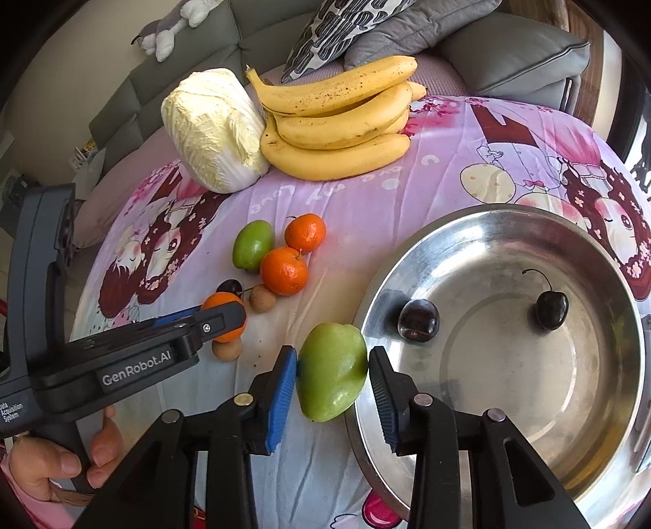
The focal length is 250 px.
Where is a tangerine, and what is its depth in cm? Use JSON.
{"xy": [283, 267], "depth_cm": 19.1}
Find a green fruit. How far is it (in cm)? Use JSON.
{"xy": [333, 364], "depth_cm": 10.6}
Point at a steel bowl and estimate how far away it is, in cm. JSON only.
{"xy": [525, 362], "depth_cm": 13.2}
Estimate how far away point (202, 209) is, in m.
0.313
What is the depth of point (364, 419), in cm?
13.0
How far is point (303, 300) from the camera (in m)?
0.205
